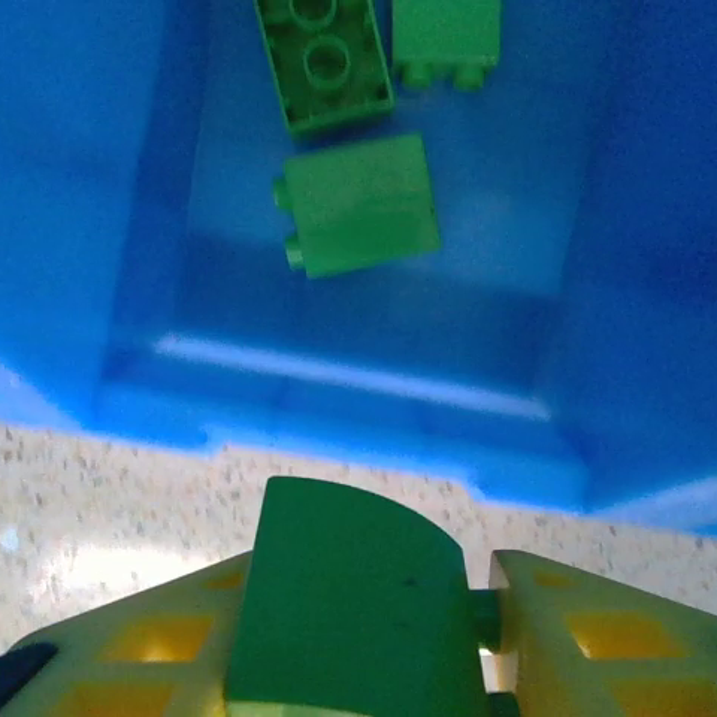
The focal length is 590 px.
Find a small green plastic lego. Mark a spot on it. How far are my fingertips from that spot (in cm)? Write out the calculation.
Where the fingertips would meet: at (385, 581), depth ≈ 9.3 cm
Small green plastic lego: at (323, 45), depth ≈ 16.8 cm
Ahead = object depth - fingertip depth = 16.8 - 9.3 = 7.5 cm
Right of the fingertips ≈ -1.7 cm
Down from the fingertips ≈ -12.7 cm
Distance = √(ahead² + right² + down²) = √(7.5² + (-1.7)² + (-12.7)²) = 14.8 cm
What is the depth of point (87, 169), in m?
0.12
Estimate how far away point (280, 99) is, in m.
0.17
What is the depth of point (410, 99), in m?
0.19
